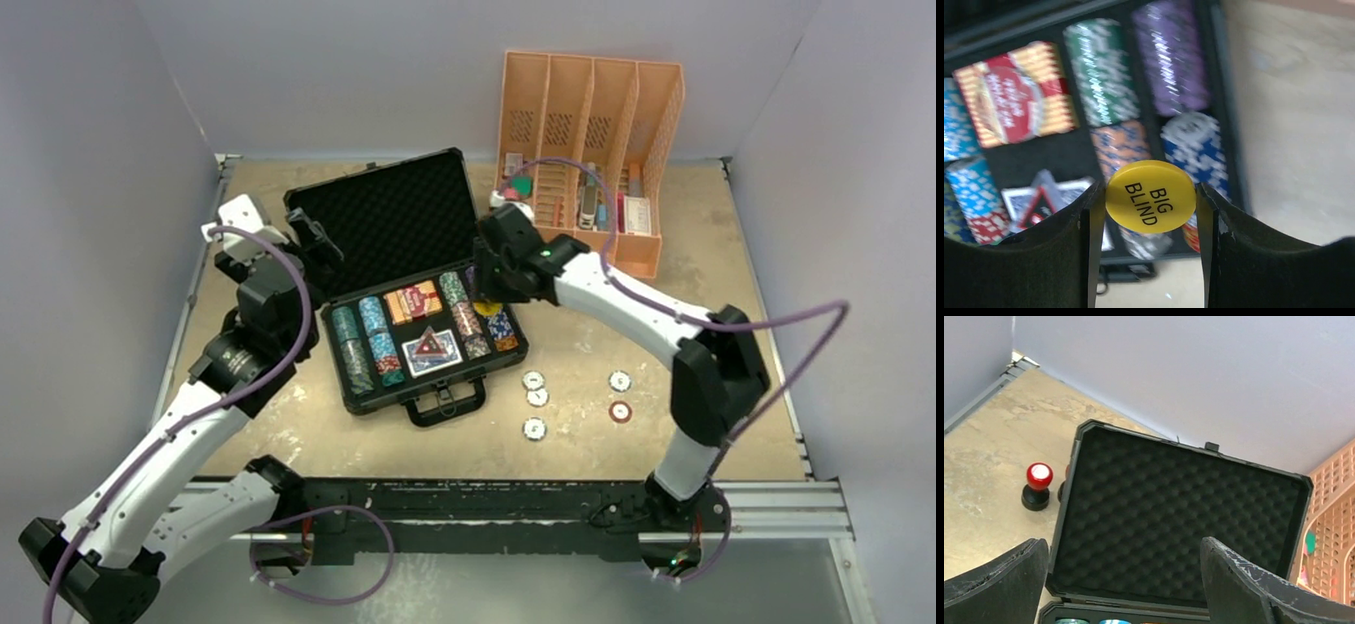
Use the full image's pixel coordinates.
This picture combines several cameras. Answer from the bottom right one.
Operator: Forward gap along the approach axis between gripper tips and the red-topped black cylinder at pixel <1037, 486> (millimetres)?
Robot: Approximately 218 millimetres
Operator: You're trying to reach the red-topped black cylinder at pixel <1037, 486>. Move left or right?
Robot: Left
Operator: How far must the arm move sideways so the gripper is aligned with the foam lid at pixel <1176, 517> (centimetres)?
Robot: 5.6 centimetres to the right
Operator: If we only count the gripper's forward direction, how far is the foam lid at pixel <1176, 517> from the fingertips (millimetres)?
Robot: Approximately 178 millimetres
